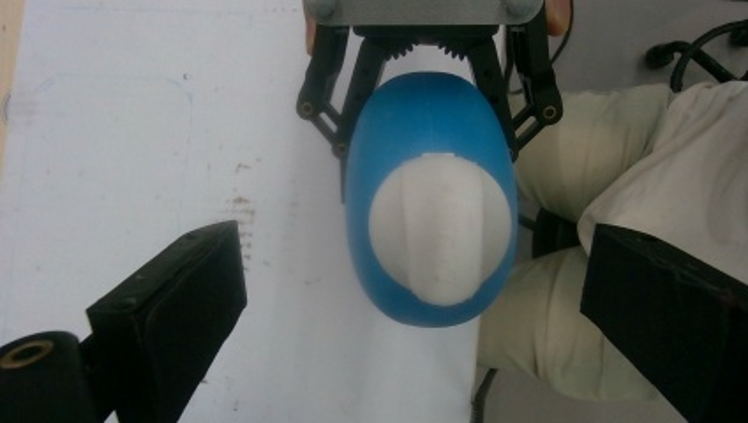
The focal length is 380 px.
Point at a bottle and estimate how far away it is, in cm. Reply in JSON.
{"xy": [427, 207], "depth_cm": 9.4}
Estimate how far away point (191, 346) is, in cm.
7.3
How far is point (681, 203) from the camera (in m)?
0.378
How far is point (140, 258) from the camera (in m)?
0.386
